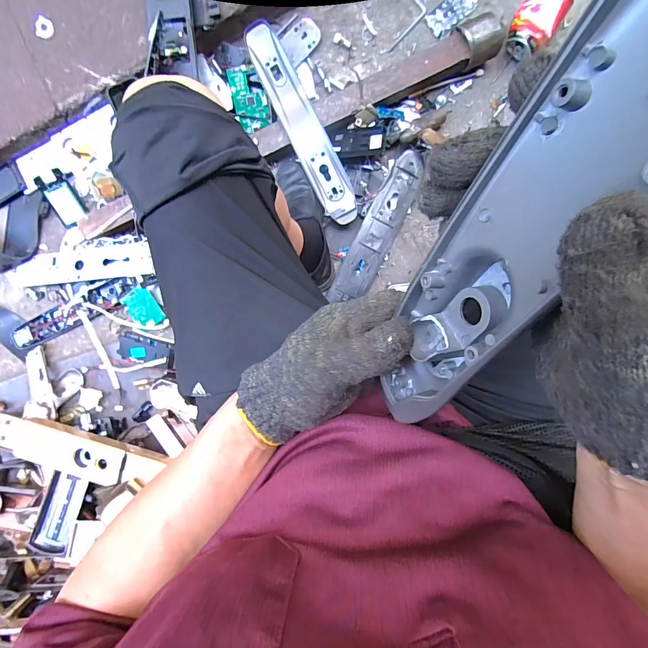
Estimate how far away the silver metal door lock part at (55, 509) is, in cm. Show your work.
Edge pixels: (71, 475), (44, 556)
Real size ~ 16.8 cm
Apparent size = sqrt((71 - 44)**2 + (556 - 475)**2) = 85 px
Focal length ~ 380 px
Depth = focal length * real size / apparent size = 380 * 16.8 / 85 = 75.1 cm
